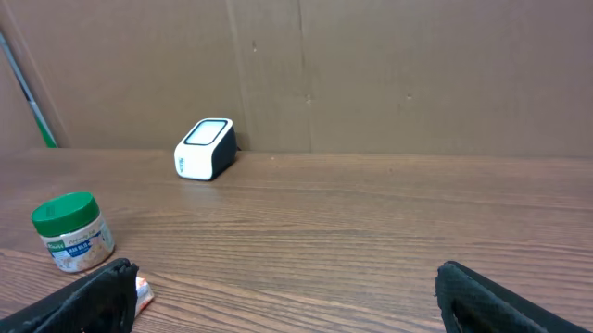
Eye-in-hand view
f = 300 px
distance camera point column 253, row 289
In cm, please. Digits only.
33
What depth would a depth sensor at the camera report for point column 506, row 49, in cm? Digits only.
48
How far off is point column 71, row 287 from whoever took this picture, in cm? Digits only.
7
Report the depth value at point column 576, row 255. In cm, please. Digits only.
32
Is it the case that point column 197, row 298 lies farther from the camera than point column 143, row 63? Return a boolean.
False
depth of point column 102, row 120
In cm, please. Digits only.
84
